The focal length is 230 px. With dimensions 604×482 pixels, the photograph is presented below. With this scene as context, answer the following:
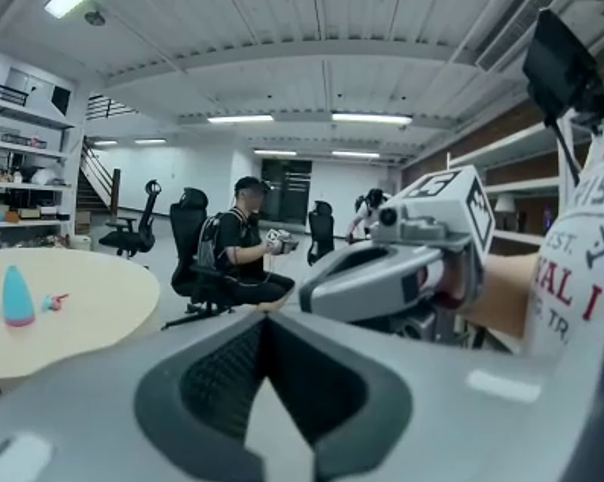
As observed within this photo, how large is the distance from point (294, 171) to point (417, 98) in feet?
10.108

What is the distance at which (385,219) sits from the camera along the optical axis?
0.689ft

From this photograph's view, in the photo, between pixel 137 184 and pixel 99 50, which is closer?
pixel 99 50

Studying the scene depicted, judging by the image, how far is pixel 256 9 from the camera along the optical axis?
4.668 ft

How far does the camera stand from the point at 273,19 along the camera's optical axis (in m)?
1.562

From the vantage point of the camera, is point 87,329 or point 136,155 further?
point 136,155

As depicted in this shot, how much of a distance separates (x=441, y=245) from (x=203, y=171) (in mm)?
5288

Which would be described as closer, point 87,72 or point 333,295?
point 333,295

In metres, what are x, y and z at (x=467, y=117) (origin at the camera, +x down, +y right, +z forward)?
(-1.973, 2.994, 3.306)

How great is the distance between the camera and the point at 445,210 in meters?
0.179

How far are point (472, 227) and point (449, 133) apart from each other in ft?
16.418

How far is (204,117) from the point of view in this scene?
4.120 m

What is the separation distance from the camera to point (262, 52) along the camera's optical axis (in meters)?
1.962

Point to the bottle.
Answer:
(15, 297)

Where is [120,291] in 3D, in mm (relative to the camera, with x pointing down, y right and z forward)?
(208, -631, 672)

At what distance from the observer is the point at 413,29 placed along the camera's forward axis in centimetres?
160.2

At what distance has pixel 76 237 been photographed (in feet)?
6.709

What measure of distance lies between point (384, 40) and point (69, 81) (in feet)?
14.281
